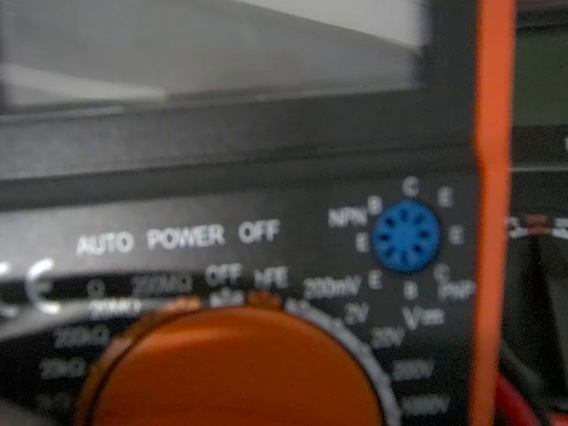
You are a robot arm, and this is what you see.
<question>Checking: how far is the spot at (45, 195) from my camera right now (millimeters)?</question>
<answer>Estimated at 55 millimeters.</answer>
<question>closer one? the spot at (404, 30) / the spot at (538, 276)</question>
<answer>The spot at (404, 30) is nearer.</answer>
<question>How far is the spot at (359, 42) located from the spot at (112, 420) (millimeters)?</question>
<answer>Somewhere around 67 millimeters.</answer>
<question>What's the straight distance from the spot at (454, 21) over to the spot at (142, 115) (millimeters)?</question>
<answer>Just about 49 millimeters.</answer>
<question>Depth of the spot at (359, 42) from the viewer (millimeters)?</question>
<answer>Roughly 61 millimeters from the viewpoint.</answer>
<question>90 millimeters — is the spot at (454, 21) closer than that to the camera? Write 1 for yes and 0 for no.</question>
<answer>1</answer>
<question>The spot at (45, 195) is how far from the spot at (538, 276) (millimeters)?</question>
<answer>Roughly 119 millimeters.</answer>
